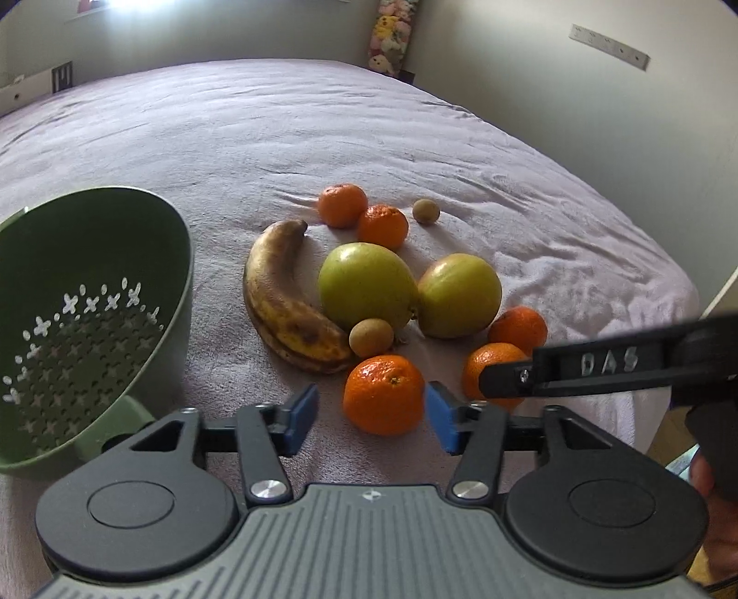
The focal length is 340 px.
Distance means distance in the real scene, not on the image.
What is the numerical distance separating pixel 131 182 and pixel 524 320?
445 mm

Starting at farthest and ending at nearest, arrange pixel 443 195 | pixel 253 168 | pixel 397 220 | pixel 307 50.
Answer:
pixel 307 50
pixel 443 195
pixel 253 168
pixel 397 220

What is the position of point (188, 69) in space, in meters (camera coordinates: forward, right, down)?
(0.877, -0.648, -0.851)

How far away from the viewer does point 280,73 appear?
87.8 cm

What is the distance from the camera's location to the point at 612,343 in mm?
88

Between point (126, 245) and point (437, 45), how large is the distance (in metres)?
2.360

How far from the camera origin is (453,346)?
248 mm

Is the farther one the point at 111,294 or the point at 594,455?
the point at 111,294

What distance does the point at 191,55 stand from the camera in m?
1.420

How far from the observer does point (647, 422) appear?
230 mm

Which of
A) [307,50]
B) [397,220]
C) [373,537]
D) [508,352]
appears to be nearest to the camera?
[373,537]

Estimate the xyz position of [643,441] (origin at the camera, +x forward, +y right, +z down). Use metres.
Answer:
(0.217, 0.242, 0.118)

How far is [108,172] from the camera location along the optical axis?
1.109 feet

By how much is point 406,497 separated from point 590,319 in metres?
0.337

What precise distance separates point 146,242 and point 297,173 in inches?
9.34

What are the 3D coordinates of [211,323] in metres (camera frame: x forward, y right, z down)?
(0.220, -0.109, 0.010)

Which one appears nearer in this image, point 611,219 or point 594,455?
point 594,455

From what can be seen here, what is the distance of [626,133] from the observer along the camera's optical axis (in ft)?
3.457

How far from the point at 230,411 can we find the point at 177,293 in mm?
77

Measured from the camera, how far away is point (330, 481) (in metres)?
0.167

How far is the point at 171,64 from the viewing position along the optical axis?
4.578 feet

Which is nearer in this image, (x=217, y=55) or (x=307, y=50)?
(x=217, y=55)

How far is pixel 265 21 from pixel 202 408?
7.634 ft
